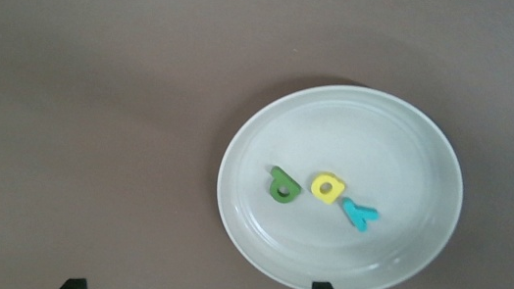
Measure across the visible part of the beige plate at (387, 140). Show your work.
Actual size ≈ 19.6 cm
Edges: (218, 177), (461, 202)
Size in pixels = √((461 - 218)² + (202 - 177)²) = 244 px
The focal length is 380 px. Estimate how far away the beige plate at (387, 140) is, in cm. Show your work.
Distance = focal length × actual size / size in pixels = 380 × 19.6 / 244 = 30.5 cm
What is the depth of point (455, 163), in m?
0.285
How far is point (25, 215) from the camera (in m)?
0.430
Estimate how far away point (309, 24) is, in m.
0.296
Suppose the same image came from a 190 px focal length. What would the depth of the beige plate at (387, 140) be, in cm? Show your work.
Distance = focal length × actual size / size in pixels = 190 × 19.6 / 244 = 15.3 cm
